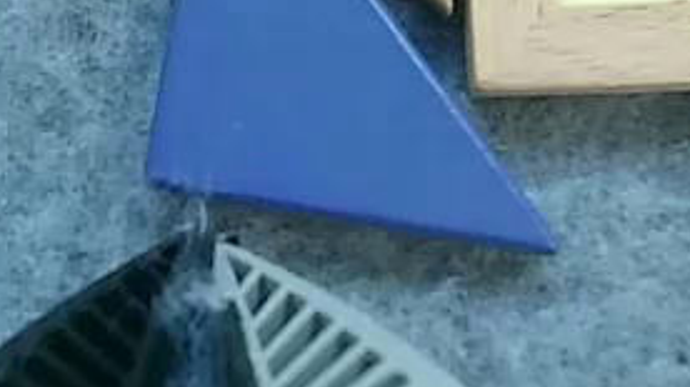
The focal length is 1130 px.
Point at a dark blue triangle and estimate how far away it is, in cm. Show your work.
Position in the image: (298, 103)
Edge pixels: (164, 184), (389, 18)
Apparent span = sqrt((389 - 164)^2 + (184 - 18)^2) = 280 px
Real span ≈ 3.1 cm
Depth = focal length * real span / apparent span = 1130 * 3.1 / 280 = 12.5 cm
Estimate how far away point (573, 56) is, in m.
0.121
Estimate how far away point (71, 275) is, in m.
0.133
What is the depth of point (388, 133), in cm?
12.2
